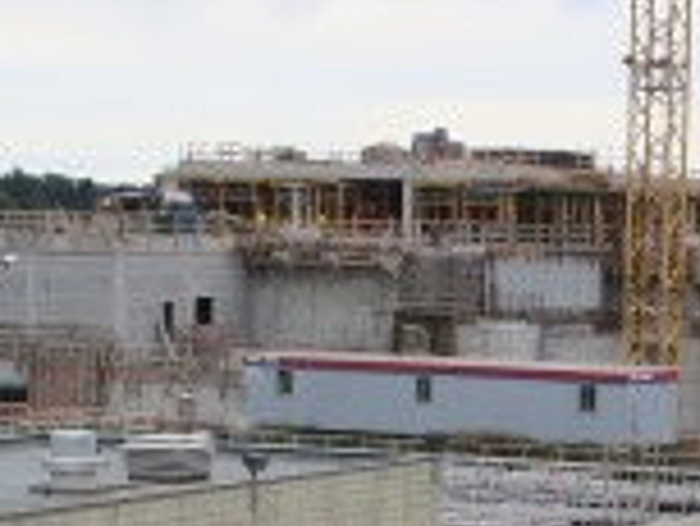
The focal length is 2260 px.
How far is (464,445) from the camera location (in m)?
53.5

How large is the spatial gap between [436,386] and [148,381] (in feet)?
39.2

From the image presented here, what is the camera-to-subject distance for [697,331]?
63.5m

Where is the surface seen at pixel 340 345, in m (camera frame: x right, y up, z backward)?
(-0.18, -2.47, -68.32)

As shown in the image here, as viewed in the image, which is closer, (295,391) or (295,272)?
(295,391)

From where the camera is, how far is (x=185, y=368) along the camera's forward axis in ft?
207

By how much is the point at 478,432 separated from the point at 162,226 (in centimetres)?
2231

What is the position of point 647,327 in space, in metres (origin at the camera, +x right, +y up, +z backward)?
(8.47, -1.82, -63.58)

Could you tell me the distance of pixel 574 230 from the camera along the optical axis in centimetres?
7501

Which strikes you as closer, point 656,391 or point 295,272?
point 656,391

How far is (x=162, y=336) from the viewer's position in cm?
6840

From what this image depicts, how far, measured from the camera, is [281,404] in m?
55.6

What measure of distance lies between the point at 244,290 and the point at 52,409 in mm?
9539

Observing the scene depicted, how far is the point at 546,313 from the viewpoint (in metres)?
65.1

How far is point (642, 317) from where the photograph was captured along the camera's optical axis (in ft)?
210

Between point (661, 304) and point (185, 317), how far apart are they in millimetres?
14541

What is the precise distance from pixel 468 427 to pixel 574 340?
1044 centimetres

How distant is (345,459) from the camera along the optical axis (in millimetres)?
24726

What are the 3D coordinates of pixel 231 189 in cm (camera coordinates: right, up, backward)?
(-407, 259, -8091)

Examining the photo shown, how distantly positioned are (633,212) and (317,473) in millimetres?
45799
